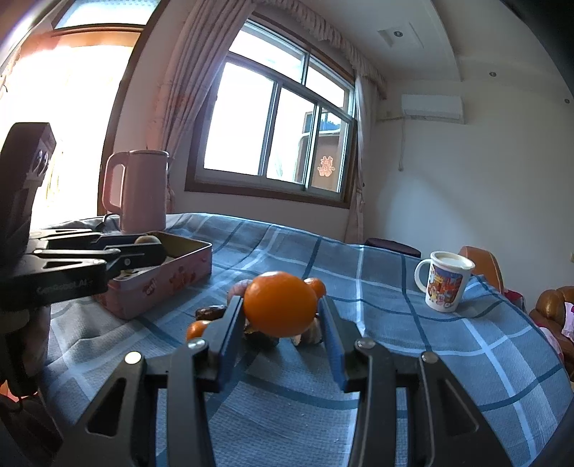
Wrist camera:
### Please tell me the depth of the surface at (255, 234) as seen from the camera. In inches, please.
Approximately 21.2 in

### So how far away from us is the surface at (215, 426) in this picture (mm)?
Approximately 107 mm

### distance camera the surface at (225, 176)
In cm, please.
Approximately 145.0 cm

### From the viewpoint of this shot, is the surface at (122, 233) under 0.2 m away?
No

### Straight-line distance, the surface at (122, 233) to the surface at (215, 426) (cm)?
Approximately 55.5 cm

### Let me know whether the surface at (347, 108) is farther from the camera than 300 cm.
No

